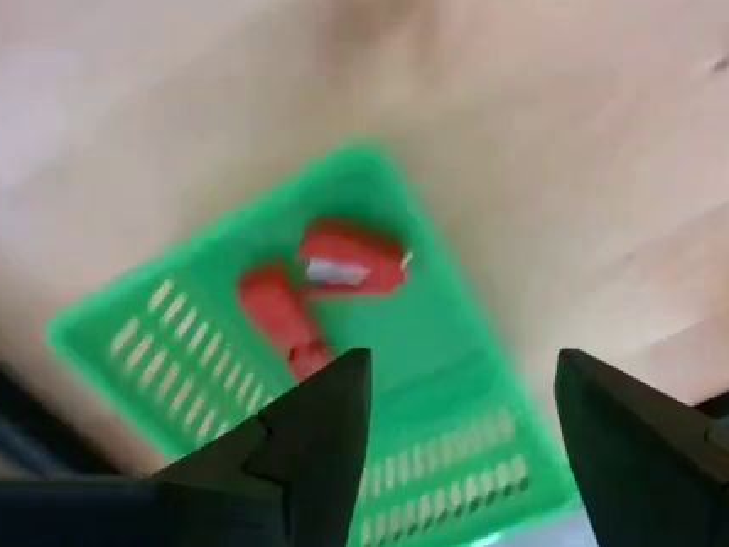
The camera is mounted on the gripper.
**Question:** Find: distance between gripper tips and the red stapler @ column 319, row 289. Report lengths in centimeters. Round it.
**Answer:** Approx. 11 centimeters.

